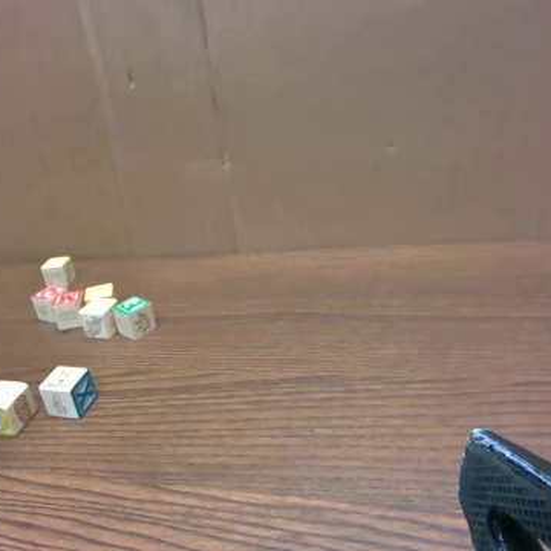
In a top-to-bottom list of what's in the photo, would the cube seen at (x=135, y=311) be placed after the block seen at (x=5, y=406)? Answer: no
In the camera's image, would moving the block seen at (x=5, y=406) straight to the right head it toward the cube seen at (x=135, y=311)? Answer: yes
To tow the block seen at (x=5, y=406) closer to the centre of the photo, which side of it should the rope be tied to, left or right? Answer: right
